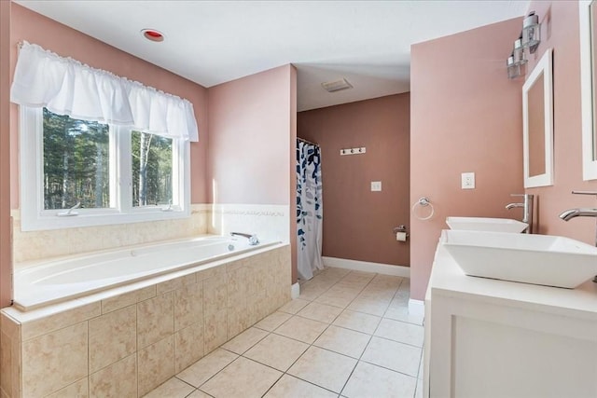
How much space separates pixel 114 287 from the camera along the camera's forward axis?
132 cm

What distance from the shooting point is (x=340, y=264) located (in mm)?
3676

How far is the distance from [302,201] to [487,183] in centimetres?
187

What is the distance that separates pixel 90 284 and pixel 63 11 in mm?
1863

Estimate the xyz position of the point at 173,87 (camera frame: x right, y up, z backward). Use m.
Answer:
(-1.31, 1.18, -2.77)

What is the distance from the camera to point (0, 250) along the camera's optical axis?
3.60 feet

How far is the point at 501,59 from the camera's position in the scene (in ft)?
6.35

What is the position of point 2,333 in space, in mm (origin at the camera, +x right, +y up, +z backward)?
(-1199, -544, -1066)

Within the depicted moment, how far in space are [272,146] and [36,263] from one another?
6.44 feet

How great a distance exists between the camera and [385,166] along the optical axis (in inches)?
132

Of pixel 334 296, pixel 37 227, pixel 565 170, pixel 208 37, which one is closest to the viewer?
pixel 565 170

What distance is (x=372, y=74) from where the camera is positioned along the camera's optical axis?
2762mm

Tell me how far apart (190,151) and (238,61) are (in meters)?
1.11

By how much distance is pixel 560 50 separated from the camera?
1241 millimetres

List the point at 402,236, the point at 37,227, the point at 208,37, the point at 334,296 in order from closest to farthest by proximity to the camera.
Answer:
the point at 37,227
the point at 208,37
the point at 334,296
the point at 402,236

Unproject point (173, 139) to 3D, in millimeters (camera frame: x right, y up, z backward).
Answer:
(-1341, 643, -2836)

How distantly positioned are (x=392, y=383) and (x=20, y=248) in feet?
8.08

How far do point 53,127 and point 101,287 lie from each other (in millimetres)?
1402

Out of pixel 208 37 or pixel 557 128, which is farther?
pixel 208 37

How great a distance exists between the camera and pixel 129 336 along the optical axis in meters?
1.30

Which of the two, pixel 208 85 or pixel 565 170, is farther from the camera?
pixel 208 85

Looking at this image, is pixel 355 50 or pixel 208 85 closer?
pixel 355 50

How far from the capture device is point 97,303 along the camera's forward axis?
1.19m
